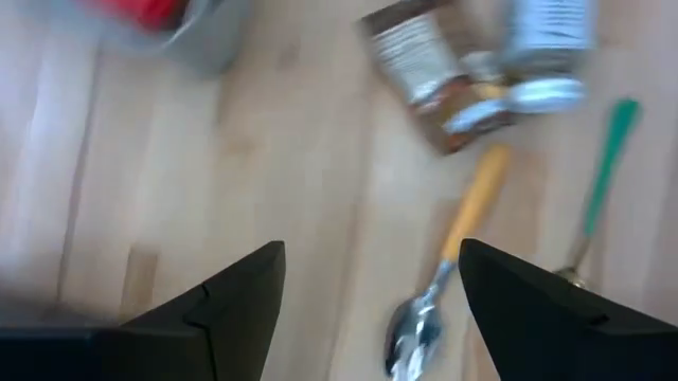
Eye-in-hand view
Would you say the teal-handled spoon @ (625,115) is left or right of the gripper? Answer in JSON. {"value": "right"}
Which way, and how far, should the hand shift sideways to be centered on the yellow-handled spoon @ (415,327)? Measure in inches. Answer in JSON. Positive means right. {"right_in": 1.7}
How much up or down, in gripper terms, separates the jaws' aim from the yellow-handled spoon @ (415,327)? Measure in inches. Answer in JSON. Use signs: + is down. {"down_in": 4.6}
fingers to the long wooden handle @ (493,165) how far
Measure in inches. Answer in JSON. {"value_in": 7.1}
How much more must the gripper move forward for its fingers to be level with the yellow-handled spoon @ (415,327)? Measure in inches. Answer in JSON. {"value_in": 3.9}
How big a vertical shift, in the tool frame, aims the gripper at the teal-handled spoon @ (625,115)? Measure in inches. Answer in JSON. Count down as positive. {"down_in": -0.9}
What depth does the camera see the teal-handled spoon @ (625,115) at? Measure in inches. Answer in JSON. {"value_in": 10.3}
